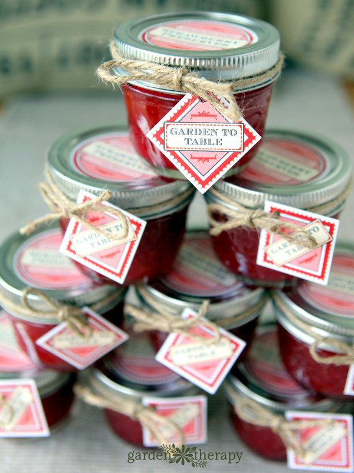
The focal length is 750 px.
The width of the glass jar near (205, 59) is 2.9in.
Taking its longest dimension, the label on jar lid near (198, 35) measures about 2.1in.
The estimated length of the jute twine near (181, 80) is 2.9in.
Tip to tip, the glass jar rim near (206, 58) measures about 2.7in.
